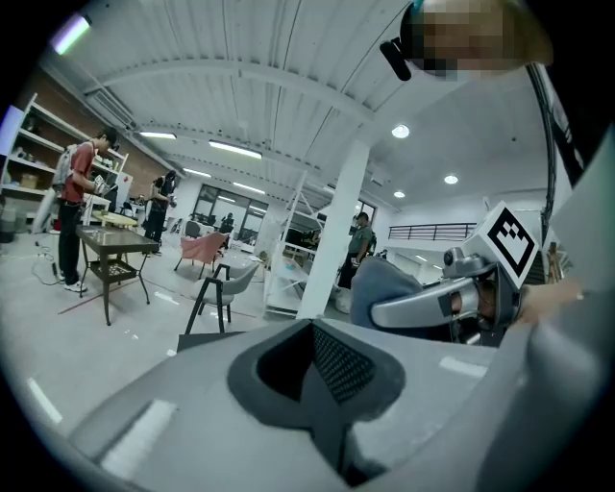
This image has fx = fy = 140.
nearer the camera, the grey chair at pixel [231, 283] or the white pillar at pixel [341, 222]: the grey chair
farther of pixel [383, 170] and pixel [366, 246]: pixel [383, 170]
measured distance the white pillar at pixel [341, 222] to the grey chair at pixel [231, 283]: 1.34 metres
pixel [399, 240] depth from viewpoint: 7.09 metres
